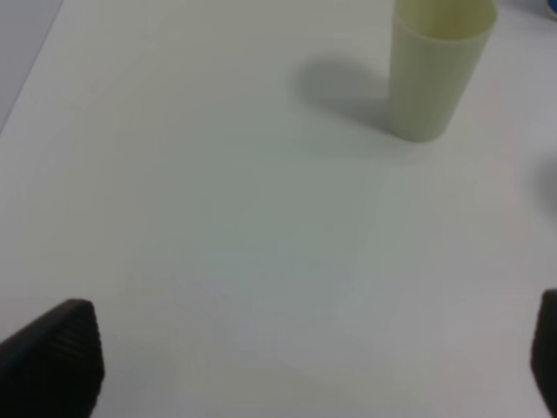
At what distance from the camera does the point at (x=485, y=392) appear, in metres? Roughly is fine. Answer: 0.31 m
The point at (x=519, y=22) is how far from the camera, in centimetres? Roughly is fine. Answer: 54 cm
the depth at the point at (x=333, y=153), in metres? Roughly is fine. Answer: 0.44 m
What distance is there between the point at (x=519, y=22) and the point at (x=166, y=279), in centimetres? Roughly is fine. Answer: 44 cm
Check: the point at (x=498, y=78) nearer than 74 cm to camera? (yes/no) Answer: Yes
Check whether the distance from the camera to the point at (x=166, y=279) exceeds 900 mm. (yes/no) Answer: No
